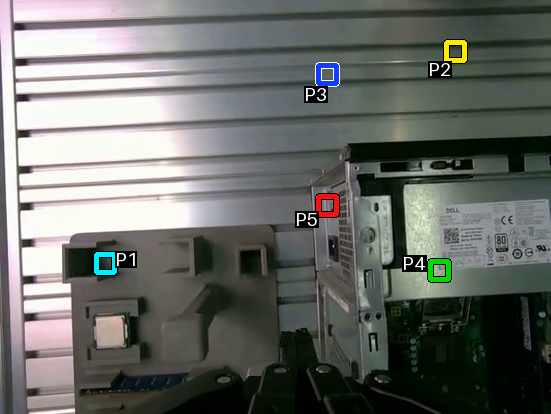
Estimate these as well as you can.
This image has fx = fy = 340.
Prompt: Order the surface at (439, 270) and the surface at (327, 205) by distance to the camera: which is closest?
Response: the surface at (439, 270)

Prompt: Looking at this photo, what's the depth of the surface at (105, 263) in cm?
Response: about 36.2 cm

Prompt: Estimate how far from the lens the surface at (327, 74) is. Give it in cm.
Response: about 38.6 cm

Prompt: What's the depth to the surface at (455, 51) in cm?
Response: about 39.4 cm

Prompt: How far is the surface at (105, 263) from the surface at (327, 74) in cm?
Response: about 32.1 cm

